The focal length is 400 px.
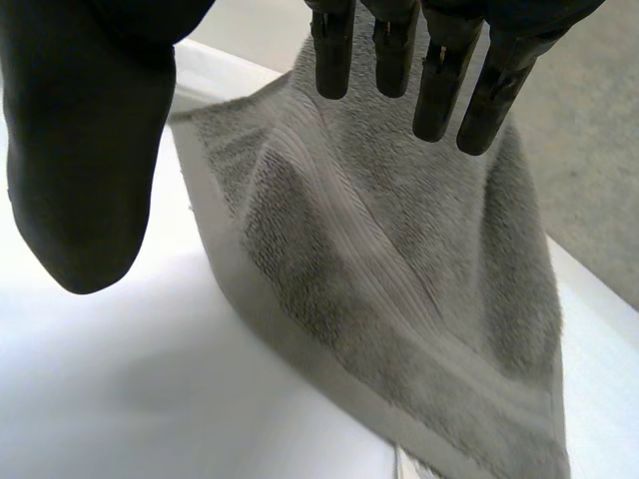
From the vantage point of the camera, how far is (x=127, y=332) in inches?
8.31

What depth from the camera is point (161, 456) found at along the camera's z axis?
178 millimetres

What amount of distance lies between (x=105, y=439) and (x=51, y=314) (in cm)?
7.2

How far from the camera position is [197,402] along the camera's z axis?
0.659 ft

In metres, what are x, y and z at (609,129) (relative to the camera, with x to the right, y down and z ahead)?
(0.457, -0.167, 0.606)

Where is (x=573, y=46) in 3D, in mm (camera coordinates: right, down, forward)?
(433, -319, 654)

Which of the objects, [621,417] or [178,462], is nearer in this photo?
[178,462]

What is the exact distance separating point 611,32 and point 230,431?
77.7cm

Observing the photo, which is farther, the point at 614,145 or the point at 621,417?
the point at 614,145

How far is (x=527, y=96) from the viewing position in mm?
709

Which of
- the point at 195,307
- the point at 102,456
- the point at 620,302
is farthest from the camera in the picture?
the point at 620,302

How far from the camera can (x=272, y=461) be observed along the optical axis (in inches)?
7.63

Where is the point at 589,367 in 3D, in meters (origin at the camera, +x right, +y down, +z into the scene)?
(0.245, 0.118, 0.349)

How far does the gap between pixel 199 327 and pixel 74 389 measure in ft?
0.220

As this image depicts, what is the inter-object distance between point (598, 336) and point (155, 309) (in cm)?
43.6

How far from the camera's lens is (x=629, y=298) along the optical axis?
57.2 cm

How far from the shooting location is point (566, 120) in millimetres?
655

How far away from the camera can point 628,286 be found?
57.5cm

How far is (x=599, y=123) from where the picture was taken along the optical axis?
2.023ft

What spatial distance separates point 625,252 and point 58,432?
2.326ft

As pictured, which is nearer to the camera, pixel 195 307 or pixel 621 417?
pixel 195 307

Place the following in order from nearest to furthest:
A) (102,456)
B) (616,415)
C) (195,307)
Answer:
(102,456) < (195,307) < (616,415)

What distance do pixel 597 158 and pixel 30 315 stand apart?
0.742 metres
